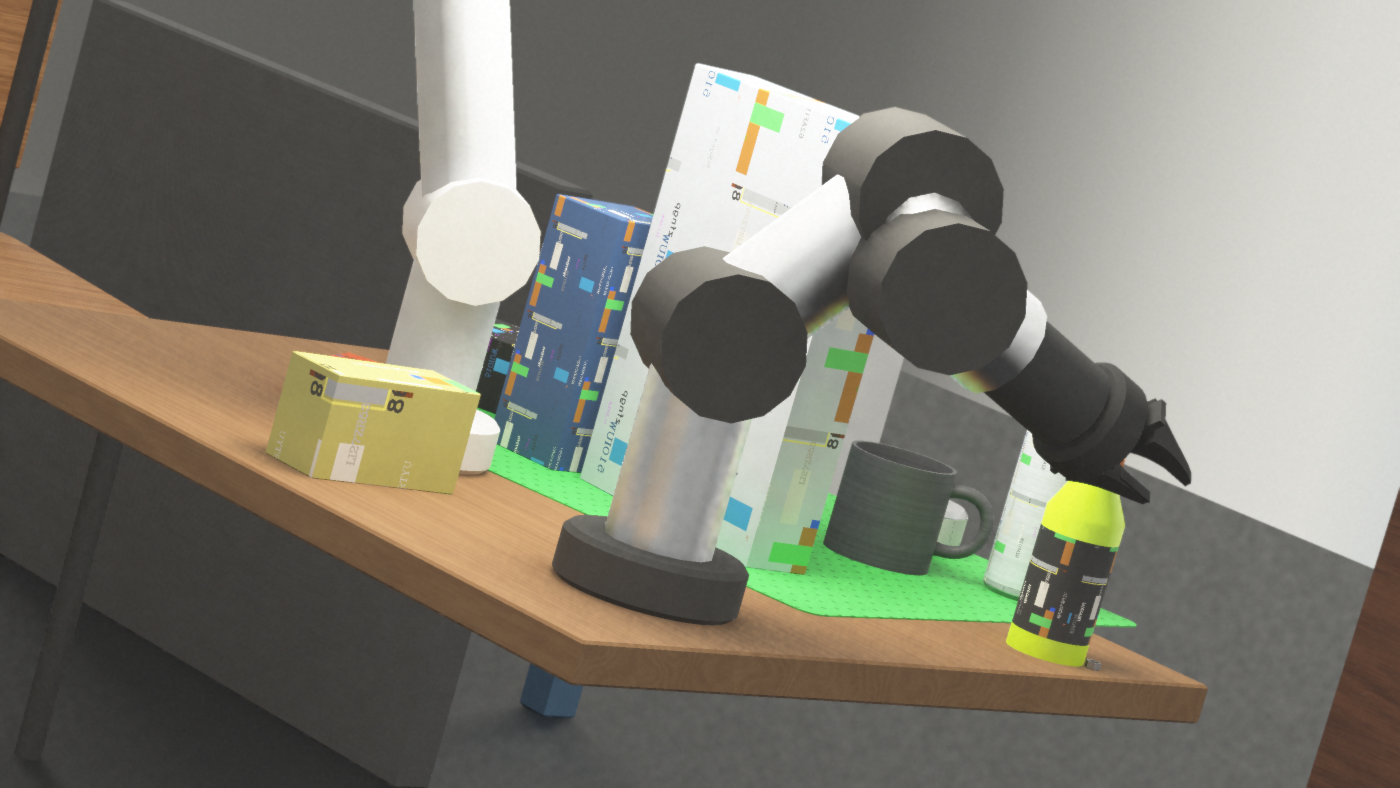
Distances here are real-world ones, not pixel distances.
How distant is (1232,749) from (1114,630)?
0.696 m

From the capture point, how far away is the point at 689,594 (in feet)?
8.765

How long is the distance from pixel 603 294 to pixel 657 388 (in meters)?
0.380

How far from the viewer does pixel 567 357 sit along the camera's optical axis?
3073 mm

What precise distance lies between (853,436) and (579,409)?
10.355ft

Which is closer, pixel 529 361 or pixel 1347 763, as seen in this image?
pixel 529 361

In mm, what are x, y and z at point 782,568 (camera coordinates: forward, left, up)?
(2933, -57, -121)

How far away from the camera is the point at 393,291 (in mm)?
4624

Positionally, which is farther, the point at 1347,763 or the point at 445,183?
the point at 1347,763

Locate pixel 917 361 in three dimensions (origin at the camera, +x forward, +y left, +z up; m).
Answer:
(2.611, -0.134, 0.020)

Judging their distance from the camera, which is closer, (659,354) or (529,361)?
(659,354)

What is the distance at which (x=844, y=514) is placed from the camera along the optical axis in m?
3.066

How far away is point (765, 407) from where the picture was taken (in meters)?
2.667

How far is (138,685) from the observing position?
4678 millimetres

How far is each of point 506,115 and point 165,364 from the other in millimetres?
333

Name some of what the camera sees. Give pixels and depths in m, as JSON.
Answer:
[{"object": "bottle", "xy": [1068, 574], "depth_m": 2.884}, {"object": "box", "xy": [570, 330], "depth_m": 3.073}]

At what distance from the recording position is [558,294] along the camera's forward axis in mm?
3085

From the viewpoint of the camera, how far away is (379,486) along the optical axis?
2840mm
